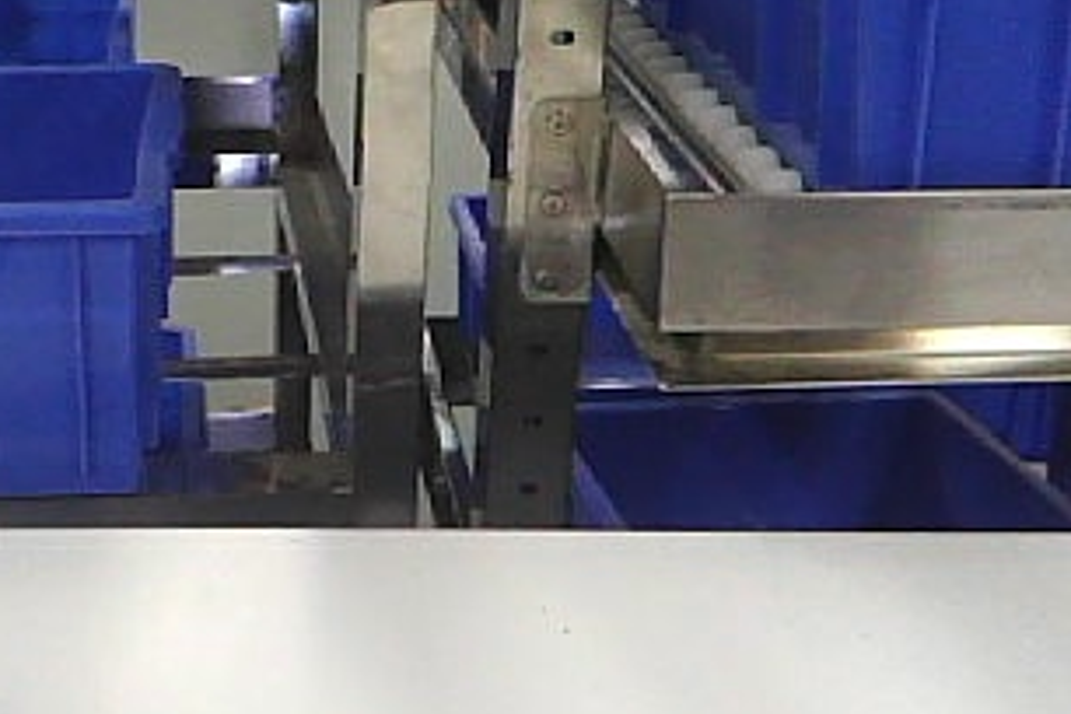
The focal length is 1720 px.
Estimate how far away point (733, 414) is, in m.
1.439
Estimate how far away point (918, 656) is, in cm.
78.9
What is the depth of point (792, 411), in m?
1.441
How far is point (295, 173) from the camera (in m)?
1.644
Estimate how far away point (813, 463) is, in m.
1.455
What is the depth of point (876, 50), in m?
0.809
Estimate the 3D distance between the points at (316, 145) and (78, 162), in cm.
45.5
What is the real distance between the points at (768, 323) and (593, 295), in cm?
14.7
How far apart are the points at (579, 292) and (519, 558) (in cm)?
18.0
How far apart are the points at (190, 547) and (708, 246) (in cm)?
28.9
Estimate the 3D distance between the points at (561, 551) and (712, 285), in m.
0.152
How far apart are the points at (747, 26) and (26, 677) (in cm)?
53.0
